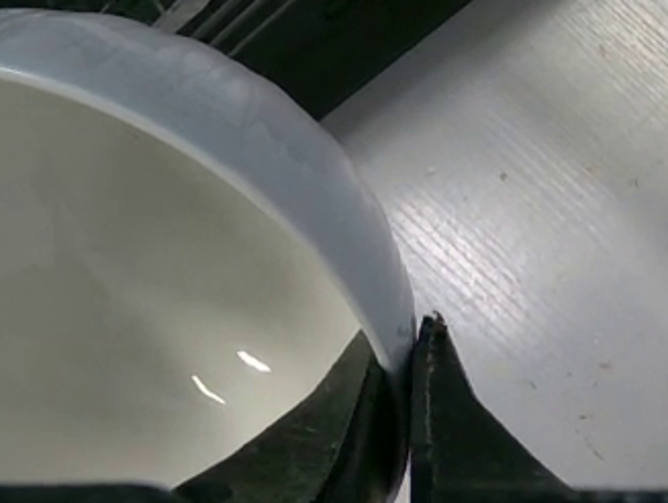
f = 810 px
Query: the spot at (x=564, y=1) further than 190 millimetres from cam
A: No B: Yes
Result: B
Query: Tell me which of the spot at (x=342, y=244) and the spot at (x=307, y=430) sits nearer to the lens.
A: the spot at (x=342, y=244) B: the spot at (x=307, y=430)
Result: B
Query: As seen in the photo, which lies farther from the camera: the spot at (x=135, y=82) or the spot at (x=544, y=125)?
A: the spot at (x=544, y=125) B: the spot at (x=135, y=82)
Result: A
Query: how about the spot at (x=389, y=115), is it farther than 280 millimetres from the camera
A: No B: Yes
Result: B
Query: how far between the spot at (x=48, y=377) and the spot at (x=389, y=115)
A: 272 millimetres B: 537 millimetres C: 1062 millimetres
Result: A
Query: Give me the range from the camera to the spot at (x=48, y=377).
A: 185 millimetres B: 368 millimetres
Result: A
